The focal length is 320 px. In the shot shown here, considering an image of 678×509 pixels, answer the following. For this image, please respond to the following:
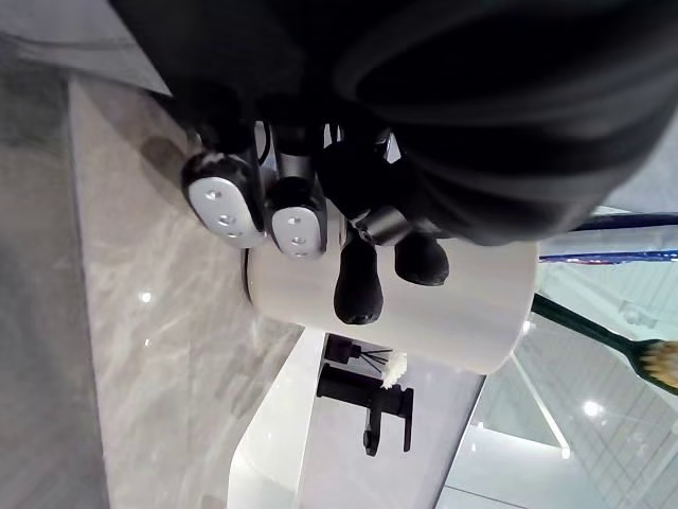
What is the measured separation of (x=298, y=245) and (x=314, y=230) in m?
0.010

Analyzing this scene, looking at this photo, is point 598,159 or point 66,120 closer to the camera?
point 598,159

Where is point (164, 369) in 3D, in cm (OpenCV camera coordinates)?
(-6.8, 3.8, 11.8)

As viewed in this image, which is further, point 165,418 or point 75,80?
point 165,418

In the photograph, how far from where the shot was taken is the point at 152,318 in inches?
4.15

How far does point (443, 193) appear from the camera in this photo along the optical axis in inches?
2.40

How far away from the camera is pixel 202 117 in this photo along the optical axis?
0.250 feet

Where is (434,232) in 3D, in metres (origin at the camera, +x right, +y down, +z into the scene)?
(0.021, -0.008, 0.081)

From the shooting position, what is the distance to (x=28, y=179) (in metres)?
0.064

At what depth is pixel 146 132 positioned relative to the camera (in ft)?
0.283

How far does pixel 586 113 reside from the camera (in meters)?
0.042

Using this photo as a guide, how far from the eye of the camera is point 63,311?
78 mm

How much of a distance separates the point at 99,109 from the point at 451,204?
0.267 feet

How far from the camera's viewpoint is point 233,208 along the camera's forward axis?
0.305 feet

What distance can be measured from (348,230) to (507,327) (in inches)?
2.90

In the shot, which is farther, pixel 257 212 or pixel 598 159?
pixel 257 212

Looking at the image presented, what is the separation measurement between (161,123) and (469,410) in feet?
2.315

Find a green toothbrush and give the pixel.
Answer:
(604, 335)
